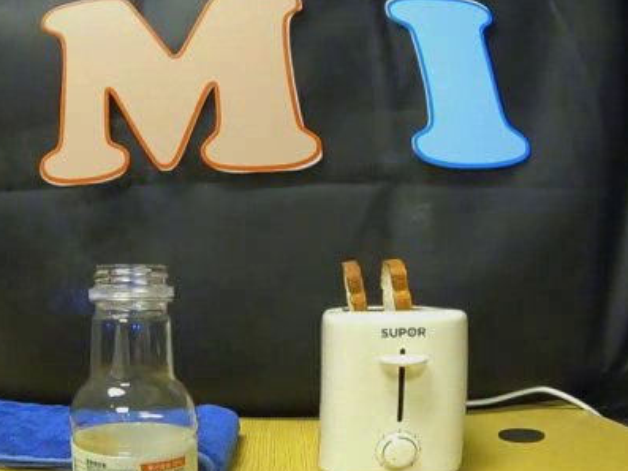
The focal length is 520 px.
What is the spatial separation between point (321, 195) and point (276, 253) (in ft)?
0.287

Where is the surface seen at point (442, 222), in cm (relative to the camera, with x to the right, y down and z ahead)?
(14.2, -1.9, 54.4)

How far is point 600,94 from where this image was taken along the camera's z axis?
0.550 meters

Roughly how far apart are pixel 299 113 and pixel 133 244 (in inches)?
9.89

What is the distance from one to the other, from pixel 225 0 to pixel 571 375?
25.89 inches

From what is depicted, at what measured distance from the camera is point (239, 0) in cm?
56.1

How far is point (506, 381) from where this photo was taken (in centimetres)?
53.8

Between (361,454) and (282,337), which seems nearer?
(361,454)

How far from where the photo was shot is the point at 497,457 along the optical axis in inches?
14.85

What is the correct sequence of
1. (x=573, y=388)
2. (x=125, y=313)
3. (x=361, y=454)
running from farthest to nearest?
(x=573, y=388) > (x=361, y=454) > (x=125, y=313)

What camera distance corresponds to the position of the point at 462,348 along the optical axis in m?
0.341

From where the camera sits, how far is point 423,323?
13.31 inches

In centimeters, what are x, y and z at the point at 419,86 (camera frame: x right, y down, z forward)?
(12.9, -19.5, 55.5)

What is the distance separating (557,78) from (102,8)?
0.579 m

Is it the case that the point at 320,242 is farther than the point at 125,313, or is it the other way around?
the point at 320,242

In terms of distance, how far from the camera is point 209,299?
1.765ft

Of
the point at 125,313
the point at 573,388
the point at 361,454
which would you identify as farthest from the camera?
the point at 573,388

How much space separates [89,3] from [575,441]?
79.4 cm

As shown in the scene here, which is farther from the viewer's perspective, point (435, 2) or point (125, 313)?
point (435, 2)

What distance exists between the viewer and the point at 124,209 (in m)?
0.543

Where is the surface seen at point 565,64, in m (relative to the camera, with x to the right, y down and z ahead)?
(0.333, -0.251, 0.556)

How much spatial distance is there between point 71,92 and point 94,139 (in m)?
0.082

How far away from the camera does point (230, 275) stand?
1.771 ft
